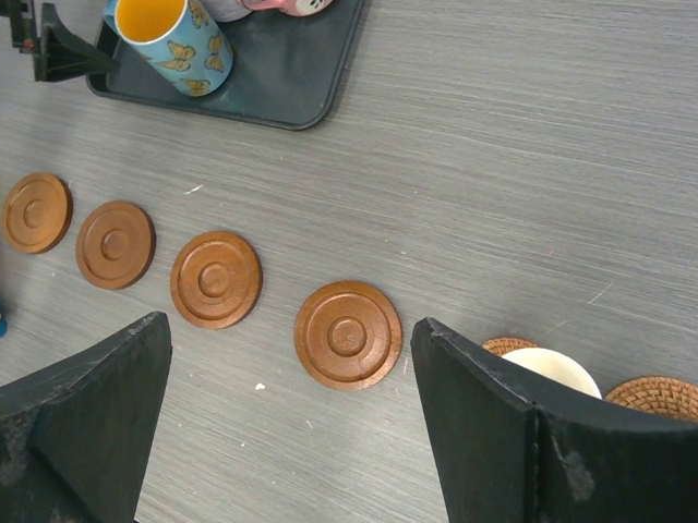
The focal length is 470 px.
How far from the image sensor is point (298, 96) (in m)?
0.54

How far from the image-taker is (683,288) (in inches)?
17.11

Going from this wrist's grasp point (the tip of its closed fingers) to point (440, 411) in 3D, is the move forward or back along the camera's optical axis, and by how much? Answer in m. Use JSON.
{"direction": "back", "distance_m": 0.025}

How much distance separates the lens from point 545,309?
45.2cm

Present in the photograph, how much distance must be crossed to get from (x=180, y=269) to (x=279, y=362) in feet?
0.51

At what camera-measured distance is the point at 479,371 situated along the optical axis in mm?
100

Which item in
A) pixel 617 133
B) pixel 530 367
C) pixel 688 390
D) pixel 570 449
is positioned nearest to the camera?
pixel 570 449

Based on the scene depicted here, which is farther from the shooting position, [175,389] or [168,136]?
[168,136]

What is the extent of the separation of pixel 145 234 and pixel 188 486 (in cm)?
28.8

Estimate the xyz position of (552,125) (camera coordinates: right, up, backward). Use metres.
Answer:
(0.194, 0.131, -0.478)

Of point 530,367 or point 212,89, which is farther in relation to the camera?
point 212,89

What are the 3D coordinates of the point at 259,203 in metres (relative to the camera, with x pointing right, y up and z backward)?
(-0.102, 0.066, -0.525)

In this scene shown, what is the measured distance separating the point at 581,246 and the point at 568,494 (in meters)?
0.43

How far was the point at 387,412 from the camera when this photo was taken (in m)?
0.46

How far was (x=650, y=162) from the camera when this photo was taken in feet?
1.50

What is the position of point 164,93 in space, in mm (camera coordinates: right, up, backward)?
(-233, 213, -574)

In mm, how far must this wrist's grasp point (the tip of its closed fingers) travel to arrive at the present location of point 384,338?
327

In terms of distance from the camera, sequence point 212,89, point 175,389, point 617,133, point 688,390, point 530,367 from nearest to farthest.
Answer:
point 530,367 → point 688,390 → point 617,133 → point 175,389 → point 212,89

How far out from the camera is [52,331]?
1.820 ft

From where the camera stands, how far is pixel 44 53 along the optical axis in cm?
41.9

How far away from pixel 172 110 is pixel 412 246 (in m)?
0.34

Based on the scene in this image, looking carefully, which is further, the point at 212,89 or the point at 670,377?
the point at 212,89

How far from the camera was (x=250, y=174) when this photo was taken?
1.751ft

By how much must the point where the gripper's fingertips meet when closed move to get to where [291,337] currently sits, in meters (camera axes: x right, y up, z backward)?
(-0.043, -0.060, -0.346)

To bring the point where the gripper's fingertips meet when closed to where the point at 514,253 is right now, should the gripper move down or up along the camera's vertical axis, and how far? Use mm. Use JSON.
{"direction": "up", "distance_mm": 27}

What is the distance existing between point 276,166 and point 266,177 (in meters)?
0.02

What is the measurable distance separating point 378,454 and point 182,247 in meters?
0.31
